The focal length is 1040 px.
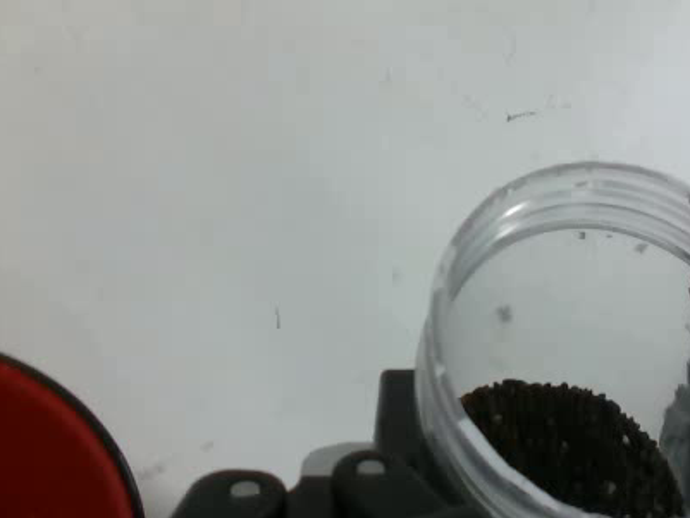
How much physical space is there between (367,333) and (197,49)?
0.574 ft

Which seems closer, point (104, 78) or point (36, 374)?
point (36, 374)

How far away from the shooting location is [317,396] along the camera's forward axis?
18.52 inches

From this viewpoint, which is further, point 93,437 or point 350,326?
point 350,326

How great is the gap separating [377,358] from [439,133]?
0.15 meters

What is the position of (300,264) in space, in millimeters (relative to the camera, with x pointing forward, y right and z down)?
(503, -22, 3)

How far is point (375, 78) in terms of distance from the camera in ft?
1.91

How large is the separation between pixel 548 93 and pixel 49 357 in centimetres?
33.8

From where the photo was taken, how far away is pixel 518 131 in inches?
23.61

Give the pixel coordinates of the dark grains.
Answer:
[572, 446]

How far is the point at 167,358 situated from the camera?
455mm

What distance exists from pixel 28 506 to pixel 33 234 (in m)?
0.13

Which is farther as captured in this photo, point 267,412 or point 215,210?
point 215,210

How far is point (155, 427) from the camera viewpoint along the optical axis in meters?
0.44

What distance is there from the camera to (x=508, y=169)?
582 millimetres

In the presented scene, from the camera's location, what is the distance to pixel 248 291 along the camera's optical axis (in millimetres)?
486

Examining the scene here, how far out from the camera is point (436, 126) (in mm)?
579

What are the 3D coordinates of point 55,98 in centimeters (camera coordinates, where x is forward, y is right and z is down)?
(50.3, -13.5, -7.5)
